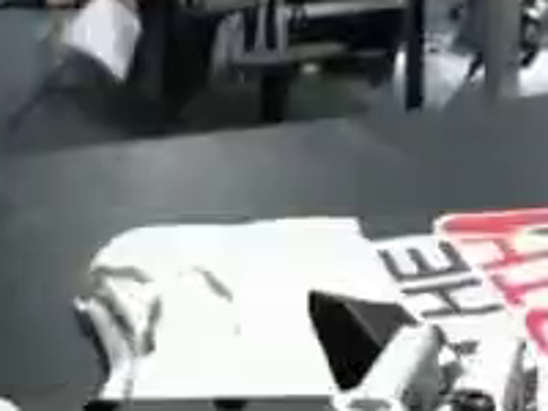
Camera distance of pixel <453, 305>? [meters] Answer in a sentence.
The z-distance from the camera to pixel <453, 305> is 0.403 m.
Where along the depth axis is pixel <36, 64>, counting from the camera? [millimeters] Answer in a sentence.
The distance between the lens and pixel <36, 64> is 4299 mm.
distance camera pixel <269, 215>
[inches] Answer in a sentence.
Seen from the camera, pixel <269, 215> lies at a depth of 21.7 in.
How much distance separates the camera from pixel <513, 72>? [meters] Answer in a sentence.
From where the picture was taken, pixel <513, 72> is about 1.966 m away.
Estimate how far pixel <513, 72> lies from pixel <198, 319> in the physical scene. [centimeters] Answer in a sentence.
Measured point to point, pixel <198, 319> and pixel <513, 72> are 168.2 cm apart.
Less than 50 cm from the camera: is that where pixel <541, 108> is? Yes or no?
no
